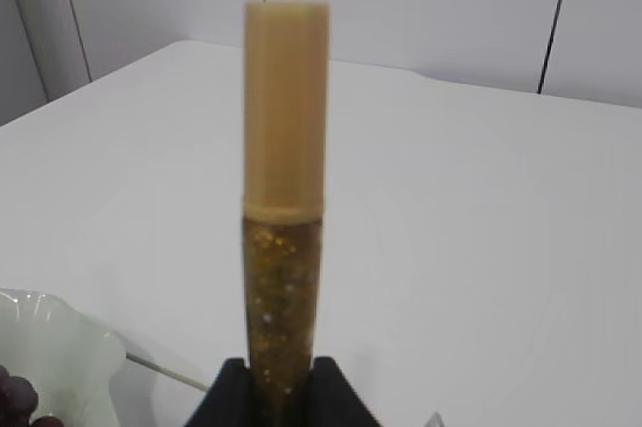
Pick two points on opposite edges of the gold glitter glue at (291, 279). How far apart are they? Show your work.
True span ≈ 1.3 cm
Edges: (244, 278), (319, 280)
Span in pixels = sqrt((319 - 244)^2 + (280 - 278)^2) = 75 px
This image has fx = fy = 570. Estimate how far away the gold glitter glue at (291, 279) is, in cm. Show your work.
Distance from the camera = focal length * true span / span in pixels = 570 * 1.3 / 75 = 9.9 cm
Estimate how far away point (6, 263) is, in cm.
48.7
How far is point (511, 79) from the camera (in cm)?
72.8
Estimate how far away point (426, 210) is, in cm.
51.4
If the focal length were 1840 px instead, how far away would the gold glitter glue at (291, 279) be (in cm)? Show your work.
Distance from the camera = focal length * true span / span in pixels = 1840 * 1.3 / 75 = 31.9 cm
